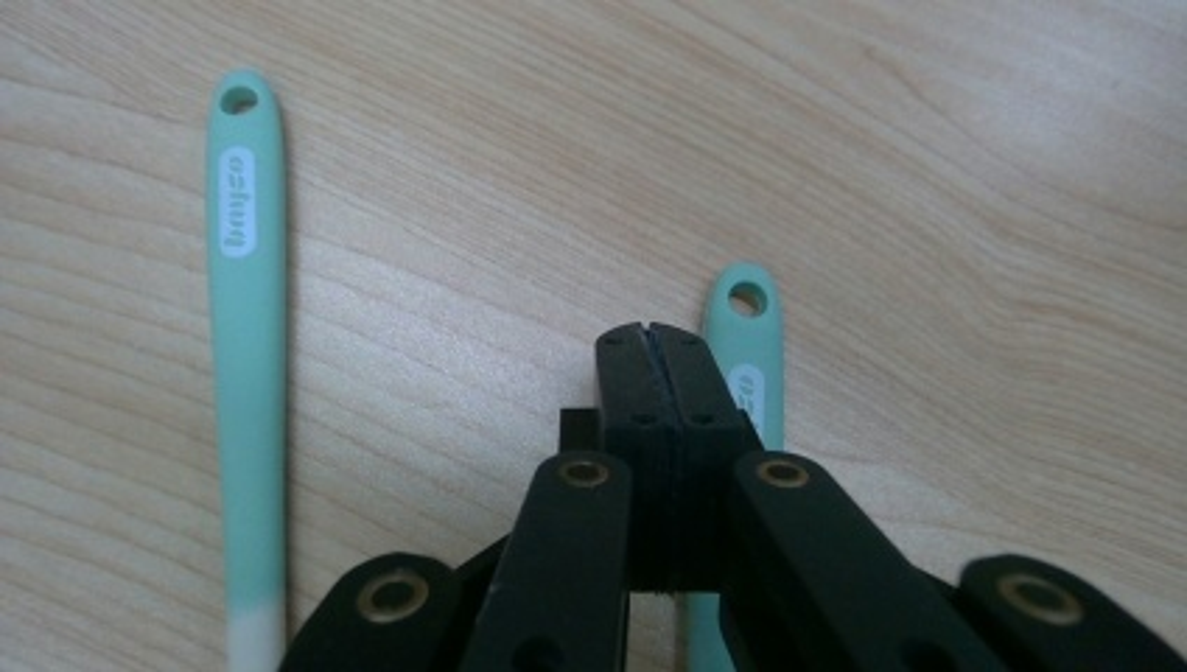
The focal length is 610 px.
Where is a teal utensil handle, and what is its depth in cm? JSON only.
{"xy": [244, 141], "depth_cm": 12.3}
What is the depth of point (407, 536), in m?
0.112
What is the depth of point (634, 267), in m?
0.130
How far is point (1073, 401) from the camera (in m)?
0.129
